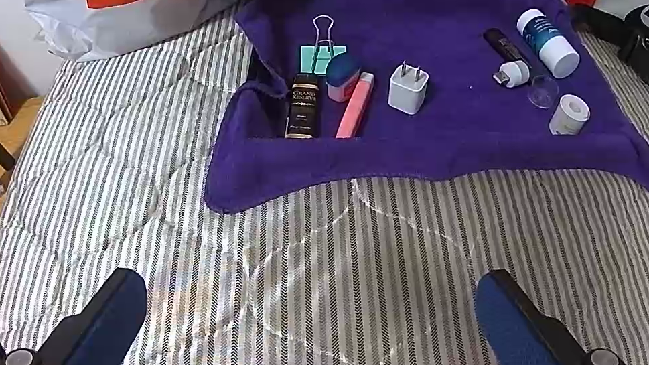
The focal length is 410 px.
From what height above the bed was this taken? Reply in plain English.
The camera is 0.262 metres above the bed.
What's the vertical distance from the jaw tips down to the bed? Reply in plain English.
To bring its tips level with the bed, the hand must descend 0.136 metres.
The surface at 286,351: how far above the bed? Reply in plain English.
Measured up from the bed, the surface at 286,351 is at 0.000 metres.
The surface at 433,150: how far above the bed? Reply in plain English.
Measured up from the bed, the surface at 433,150 is at 0.034 metres.
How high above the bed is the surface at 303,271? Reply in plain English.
Measured up from the bed, the surface at 303,271 is at 0.000 metres.
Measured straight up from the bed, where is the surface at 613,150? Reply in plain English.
Relative to the bed, the height of the surface at 613,150 is 0.028 metres.
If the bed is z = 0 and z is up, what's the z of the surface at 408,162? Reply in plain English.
Measured up from the bed, the surface at 408,162 is at 0.021 metres.
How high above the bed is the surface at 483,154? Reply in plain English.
Relative to the bed, the height of the surface at 483,154 is 0.026 metres.
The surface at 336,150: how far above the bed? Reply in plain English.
The surface at 336,150 is 0.033 metres above the bed.
